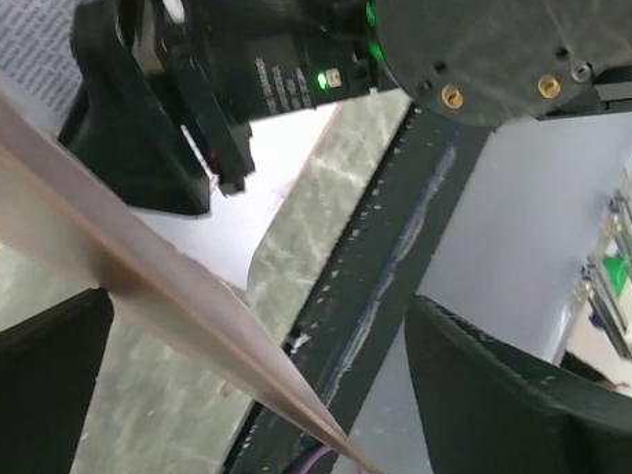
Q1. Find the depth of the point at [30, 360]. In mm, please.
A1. about 100 millimetres

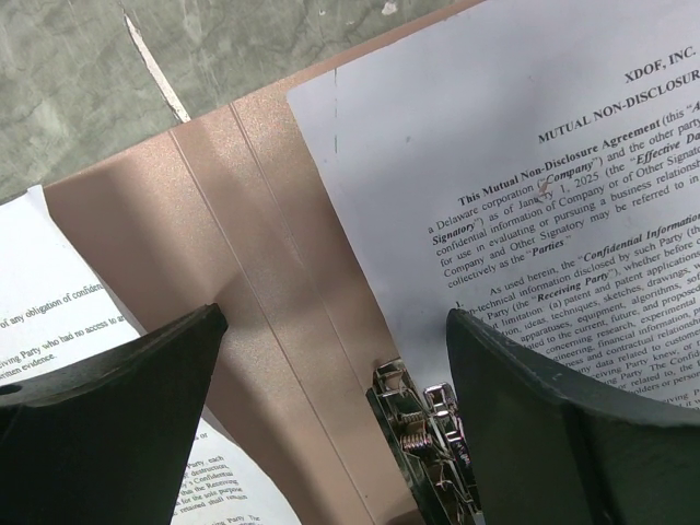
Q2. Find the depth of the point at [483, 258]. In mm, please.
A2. about 145 millimetres

